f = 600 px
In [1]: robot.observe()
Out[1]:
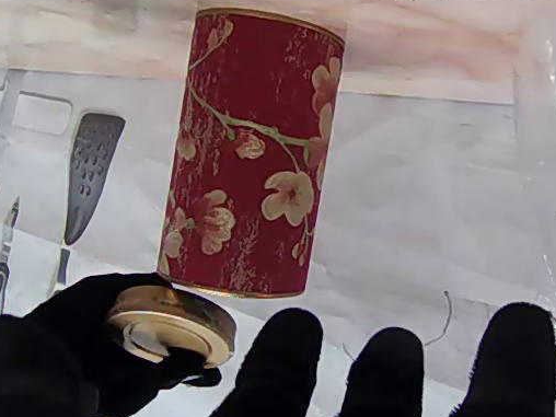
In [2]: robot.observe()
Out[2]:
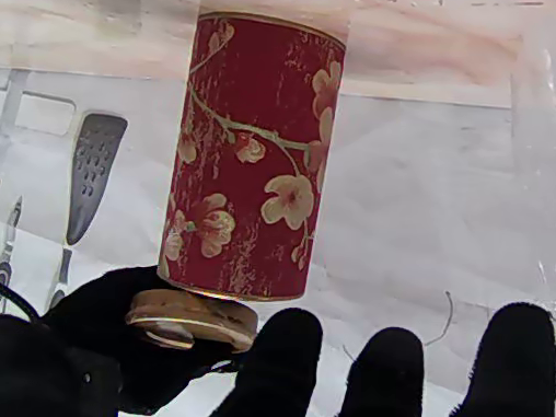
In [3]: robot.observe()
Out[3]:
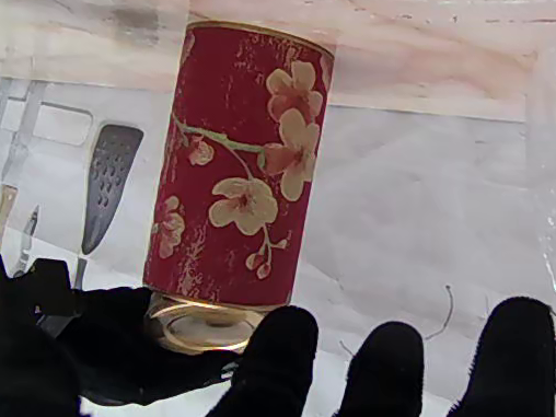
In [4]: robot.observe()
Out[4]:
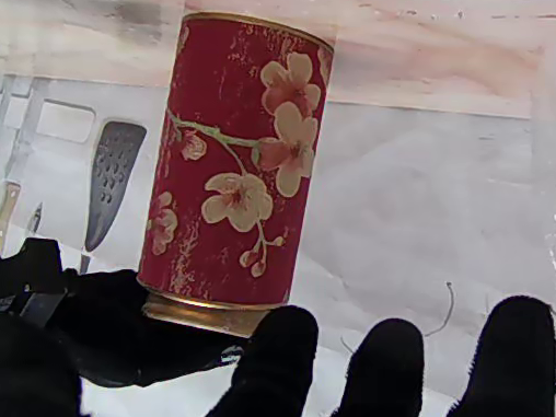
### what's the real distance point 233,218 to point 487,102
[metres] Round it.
0.25m.

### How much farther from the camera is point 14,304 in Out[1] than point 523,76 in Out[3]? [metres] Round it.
0.42m.

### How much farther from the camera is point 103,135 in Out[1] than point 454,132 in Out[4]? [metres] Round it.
0.19m.

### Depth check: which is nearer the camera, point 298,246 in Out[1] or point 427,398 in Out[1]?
Point 298,246 in Out[1].

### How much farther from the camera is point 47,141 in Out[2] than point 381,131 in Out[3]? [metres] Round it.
0.22m.

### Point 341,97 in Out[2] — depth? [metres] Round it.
0.60m.

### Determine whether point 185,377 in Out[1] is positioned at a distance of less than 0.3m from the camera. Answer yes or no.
No.

